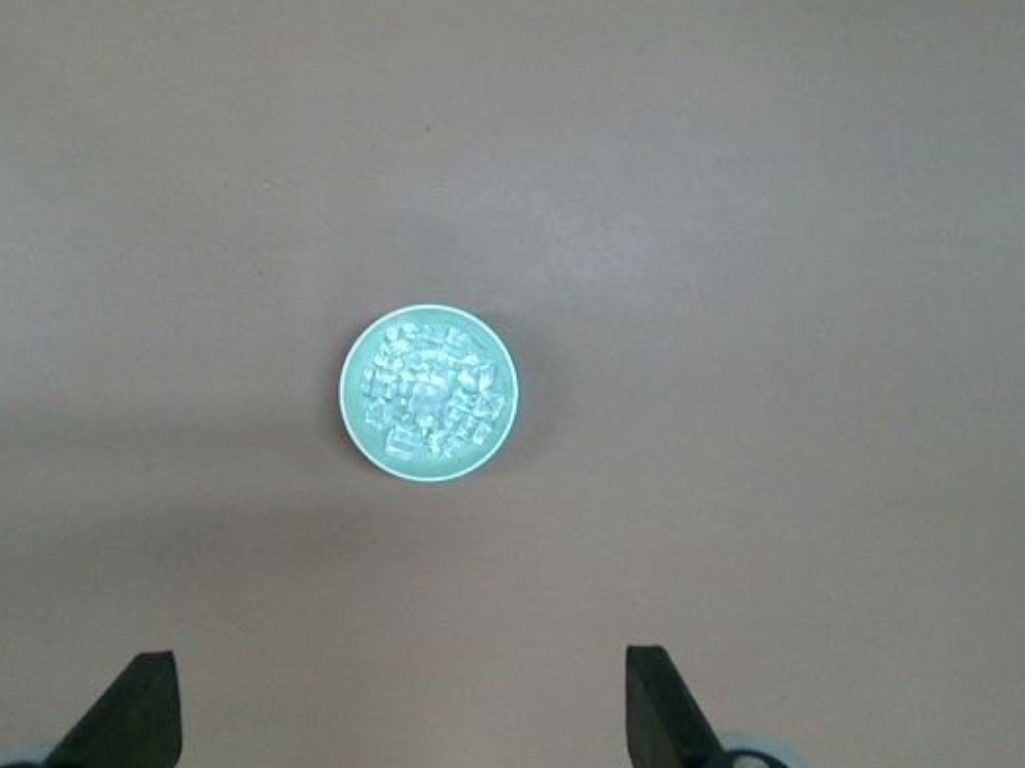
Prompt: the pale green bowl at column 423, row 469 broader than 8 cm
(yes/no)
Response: yes

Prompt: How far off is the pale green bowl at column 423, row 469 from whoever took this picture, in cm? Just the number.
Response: 60

